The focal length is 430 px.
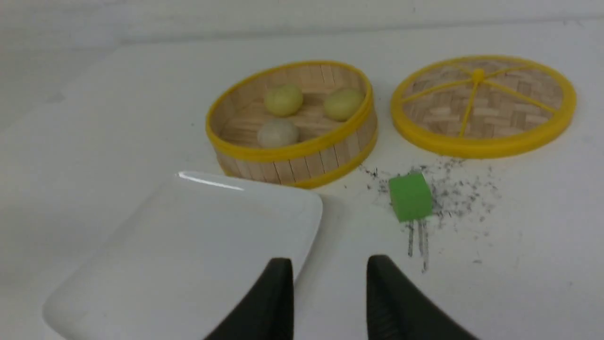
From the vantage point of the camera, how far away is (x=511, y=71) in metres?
0.56

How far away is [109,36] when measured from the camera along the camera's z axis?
42.40 inches

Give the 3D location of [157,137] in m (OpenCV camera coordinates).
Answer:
(-0.245, -0.064, 0.683)

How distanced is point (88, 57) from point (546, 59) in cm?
99.2

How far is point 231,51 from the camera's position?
88.9 centimetres

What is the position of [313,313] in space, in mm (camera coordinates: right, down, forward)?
(1, 121, 383)

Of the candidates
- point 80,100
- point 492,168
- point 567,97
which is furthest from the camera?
point 80,100

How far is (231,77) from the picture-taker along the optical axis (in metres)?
0.79

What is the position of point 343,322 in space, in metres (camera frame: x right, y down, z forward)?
(0.027, 0.126, 0.371)

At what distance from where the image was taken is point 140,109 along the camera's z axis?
30.41 inches

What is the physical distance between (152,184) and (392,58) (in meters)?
0.43

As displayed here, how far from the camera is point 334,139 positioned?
480mm

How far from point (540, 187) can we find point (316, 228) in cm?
23.1

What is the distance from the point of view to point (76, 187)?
0.62 meters

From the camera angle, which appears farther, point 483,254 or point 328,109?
point 328,109

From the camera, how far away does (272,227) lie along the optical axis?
0.47m

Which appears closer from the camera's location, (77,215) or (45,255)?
(45,255)

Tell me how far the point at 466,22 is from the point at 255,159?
500 millimetres

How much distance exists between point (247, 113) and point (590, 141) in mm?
426

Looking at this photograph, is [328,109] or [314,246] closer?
[314,246]

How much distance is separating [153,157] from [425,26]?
1.733 feet

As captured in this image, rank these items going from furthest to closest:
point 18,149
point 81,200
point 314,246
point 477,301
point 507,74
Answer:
point 18,149
point 81,200
point 507,74
point 314,246
point 477,301

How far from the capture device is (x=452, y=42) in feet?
2.35
